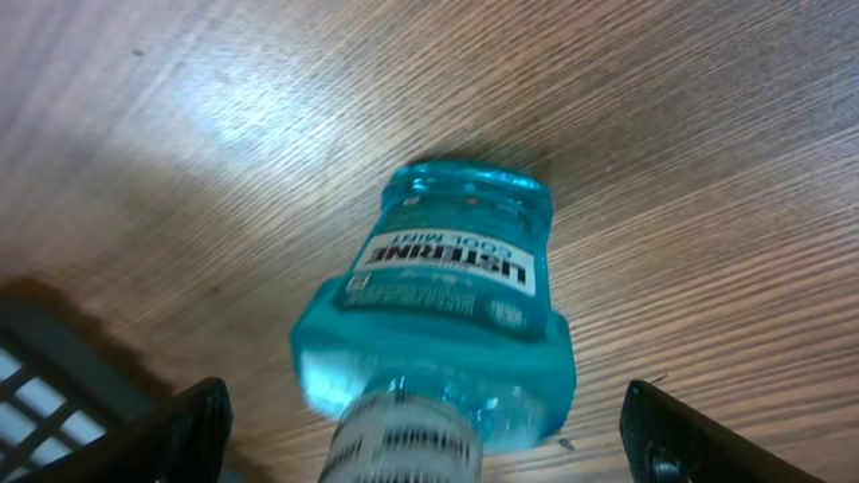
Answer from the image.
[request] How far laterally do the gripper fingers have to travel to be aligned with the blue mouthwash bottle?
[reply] Right: 0.2 cm.
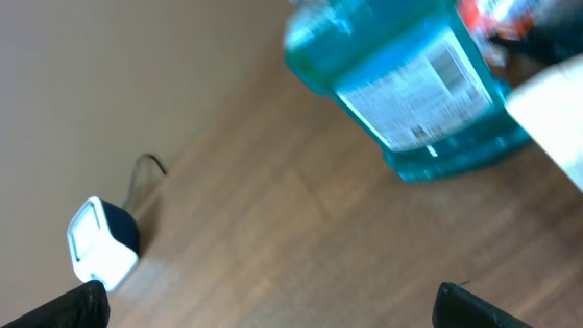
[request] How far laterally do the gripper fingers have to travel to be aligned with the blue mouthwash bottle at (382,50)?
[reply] Right: 4.9 cm.
